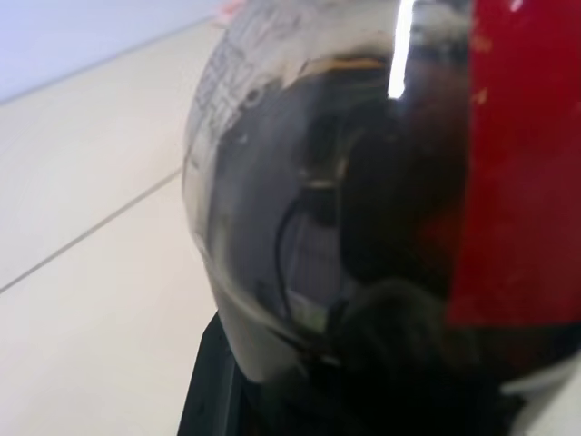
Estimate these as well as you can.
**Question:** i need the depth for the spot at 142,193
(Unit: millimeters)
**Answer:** 282

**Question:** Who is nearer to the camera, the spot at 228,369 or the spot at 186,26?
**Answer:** spot at 228,369

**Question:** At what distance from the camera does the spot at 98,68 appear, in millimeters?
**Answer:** 547

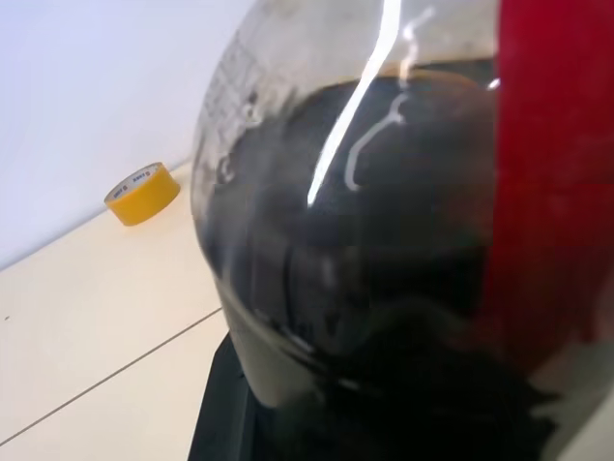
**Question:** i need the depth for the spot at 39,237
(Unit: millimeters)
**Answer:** 551

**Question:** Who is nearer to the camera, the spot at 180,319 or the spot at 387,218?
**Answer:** spot at 387,218

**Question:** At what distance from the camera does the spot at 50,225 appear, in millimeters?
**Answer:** 551

